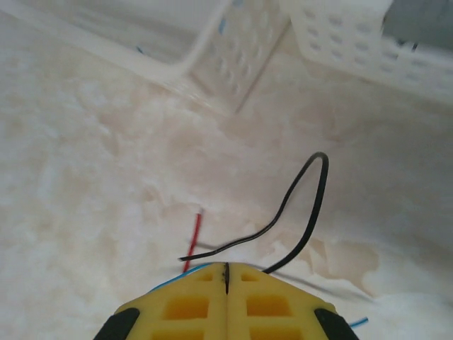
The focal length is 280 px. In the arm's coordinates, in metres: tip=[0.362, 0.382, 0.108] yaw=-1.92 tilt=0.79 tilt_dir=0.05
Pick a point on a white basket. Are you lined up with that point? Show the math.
White basket: pixel (203, 49)
Going straight down, the gripper lands at: (282, 263)
Offset right in the image: about -0.015 m
Offset up in the image: about 0.102 m
Image right, in the arm's axes = (cos(yaw), sin(yaw)) = (cos(-1.92), sin(-1.92)) = (-0.342, -0.940)
Image up, in the arm's axes = (-sin(yaw), cos(yaw)) = (0.940, -0.342)
Move = offset right * image right + offset up * image up = -0.015 * (-0.342, -0.940) + 0.102 * (0.940, -0.342) = (0.101, -0.021) m
New position = tip + move = (0.362, 0.382) + (0.101, -0.021) = (0.463, 0.361) m
Distance to move = sqrt(0.101^2 + (-0.021)^2) = 0.103 m
Lined up (within 0.02 m)? 0.103 >= 0.02, so no
